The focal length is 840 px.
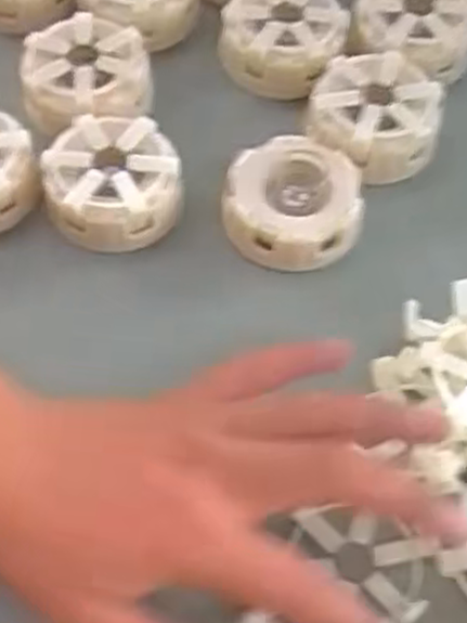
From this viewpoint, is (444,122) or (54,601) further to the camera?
(444,122)

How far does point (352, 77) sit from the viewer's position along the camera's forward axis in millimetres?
412

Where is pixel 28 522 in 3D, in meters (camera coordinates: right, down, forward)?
(-0.071, 0.072, 0.282)

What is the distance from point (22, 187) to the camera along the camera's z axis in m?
0.391

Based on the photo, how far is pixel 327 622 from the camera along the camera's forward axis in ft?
0.908

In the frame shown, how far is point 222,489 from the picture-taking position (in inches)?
11.21

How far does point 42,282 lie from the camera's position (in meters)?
0.396

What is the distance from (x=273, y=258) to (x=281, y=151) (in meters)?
0.051

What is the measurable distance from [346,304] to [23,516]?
178 mm

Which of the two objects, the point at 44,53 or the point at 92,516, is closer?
the point at 92,516

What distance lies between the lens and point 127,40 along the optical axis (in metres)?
0.429

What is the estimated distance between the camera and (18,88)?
16.42 inches

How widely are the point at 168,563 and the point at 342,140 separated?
0.219m

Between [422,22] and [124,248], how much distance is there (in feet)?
0.600

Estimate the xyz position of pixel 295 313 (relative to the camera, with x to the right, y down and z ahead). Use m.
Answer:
(0.028, 0.002, 0.394)

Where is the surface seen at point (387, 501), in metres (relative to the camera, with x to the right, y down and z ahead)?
(0.052, 0.063, 0.278)

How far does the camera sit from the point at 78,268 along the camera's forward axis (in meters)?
0.396

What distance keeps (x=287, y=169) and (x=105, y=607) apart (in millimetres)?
214

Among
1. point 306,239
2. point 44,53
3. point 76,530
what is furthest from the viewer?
point 44,53

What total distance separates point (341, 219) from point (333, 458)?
137 mm

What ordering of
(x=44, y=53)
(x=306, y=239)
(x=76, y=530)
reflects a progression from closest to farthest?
(x=76, y=530) < (x=306, y=239) < (x=44, y=53)

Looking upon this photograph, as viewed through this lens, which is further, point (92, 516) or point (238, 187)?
point (238, 187)

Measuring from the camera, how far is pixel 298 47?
42.9 cm
